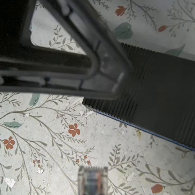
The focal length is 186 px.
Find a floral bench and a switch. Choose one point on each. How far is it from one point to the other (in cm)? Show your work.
Floral bench: pixel (11, 131), depth ≈ 23.5 cm
Switch: pixel (182, 109), depth ≈ 15.5 cm
Gap across the image ≈ 18.0 cm
Depth gap = 23.5 - 15.5 = 8.0 cm
Distance = √(gap across the image² + depth gap²) = √(18.0² + 8.0²) = 19.7 cm
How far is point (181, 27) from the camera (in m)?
0.19
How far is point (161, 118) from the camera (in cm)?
15.9
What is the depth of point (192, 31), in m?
0.19
